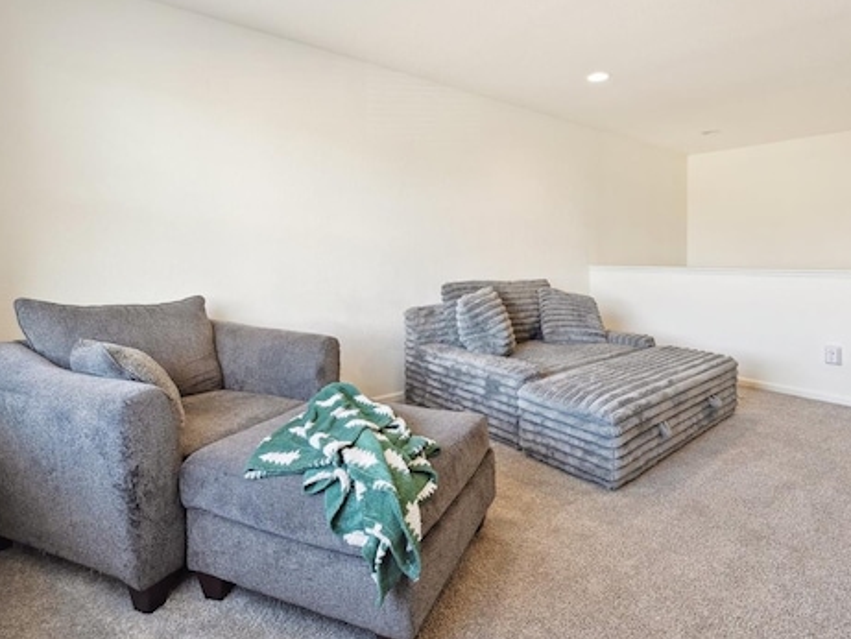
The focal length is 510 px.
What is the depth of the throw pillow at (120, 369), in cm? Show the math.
Edge pixels: (69, 354), (185, 413)
Physical size ≈ 40.0 cm
Size in pixels = sqrt((185 - 69)^2 + (413 - 354)^2) = 130 px
Depth = focal length * physical size / size in pixels = 510 * 40.0 / 130 = 156.9 cm
